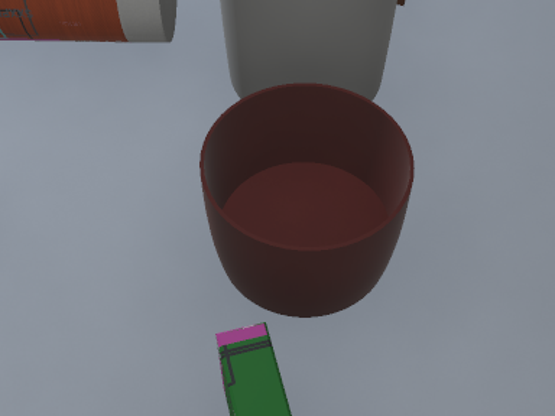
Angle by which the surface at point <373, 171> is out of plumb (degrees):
5 degrees
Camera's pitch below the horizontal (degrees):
54 degrees
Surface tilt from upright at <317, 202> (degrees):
90 degrees
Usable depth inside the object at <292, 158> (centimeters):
4 cm
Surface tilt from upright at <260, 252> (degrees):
0 degrees
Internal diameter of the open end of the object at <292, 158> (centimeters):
6 cm
